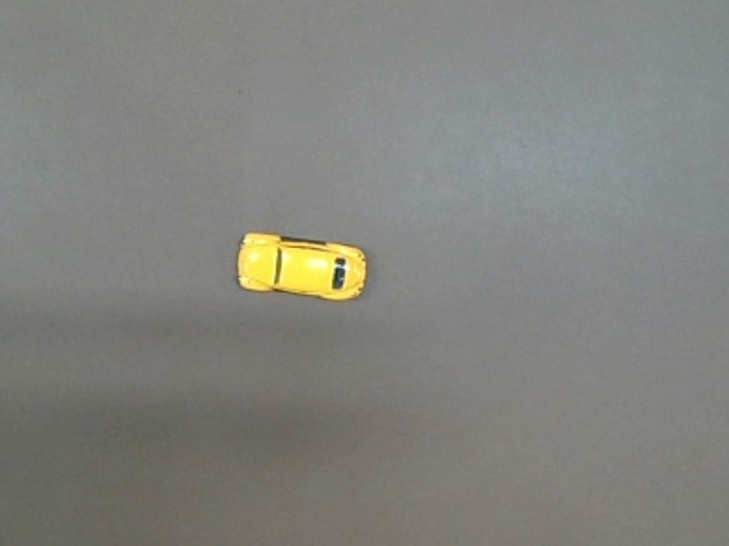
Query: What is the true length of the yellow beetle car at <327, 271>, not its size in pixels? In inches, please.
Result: 4.2 in
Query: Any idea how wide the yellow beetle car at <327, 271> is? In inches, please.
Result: 1.7 in
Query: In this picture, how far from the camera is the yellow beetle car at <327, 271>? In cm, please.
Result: 58.9 cm
